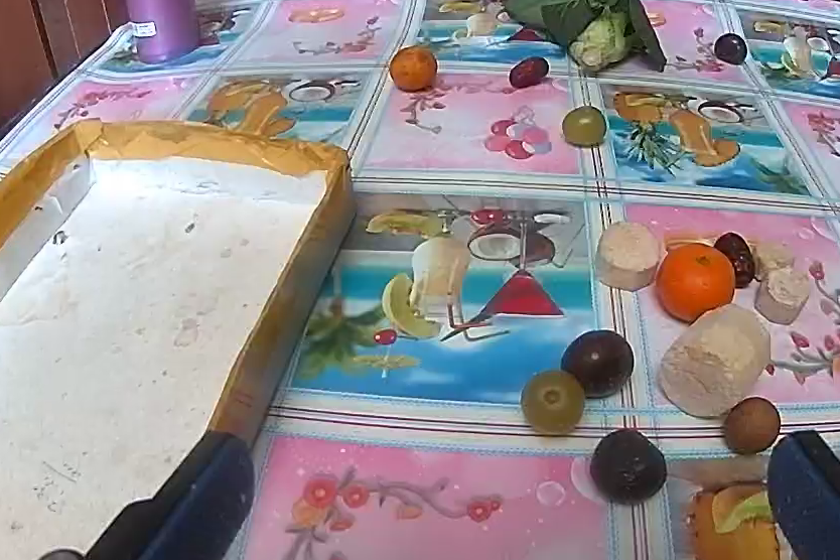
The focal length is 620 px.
(1) If pixels are streamed from the bottom row upward, does the leafy custard apple at (600, 26) arrive before the orange at (695, 280)?
Solution: no
(2) Would shoving the white foam tray at (96, 307) leftward bring it closer to the middle of the picture?
Solution: no
(3) Shifting the orange at (695, 280) which way, right or left in the camera view, would widen the horizontal gap between it and the green fruit at (551, 400)?
Solution: right
(4) If a cloth were dragged sideways across the view toward the right, which would be the final one it met, the orange at (695, 280) or the green fruit at (551, 400)?
Solution: the orange
(5) For the shortest reach from an image edge to the leafy custard apple at (600, 26), should the arm enter from the left or right edge?
Solution: right
(6) In a 1x2 grid whose cells are indexed by increasing x, which cell contains the white foam tray at (96, 307), column 0 or column 1?
Solution: column 0
